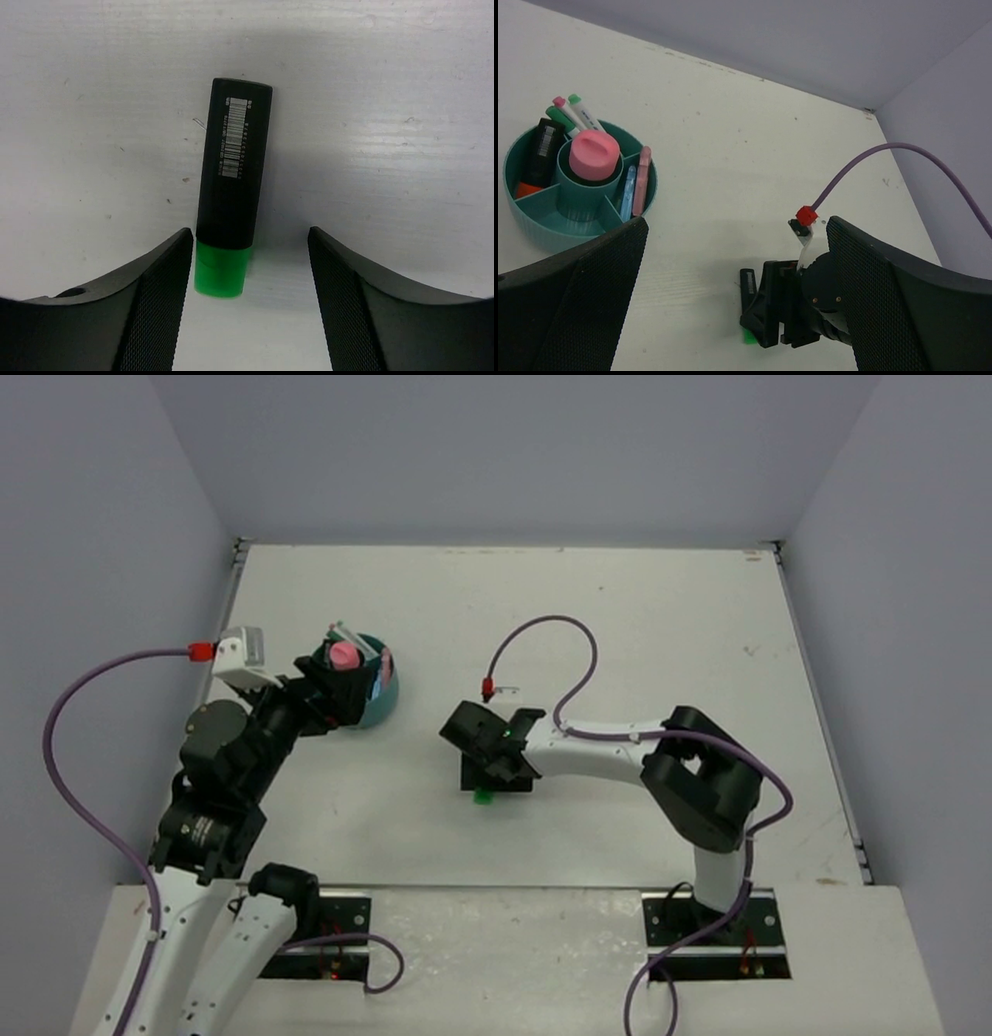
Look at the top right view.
| lateral gap to the pink tube at (595, 154) | Left by 5.2 inches. |
| end effector to the pink tube at (595, 154) axial | 4.9 inches. |
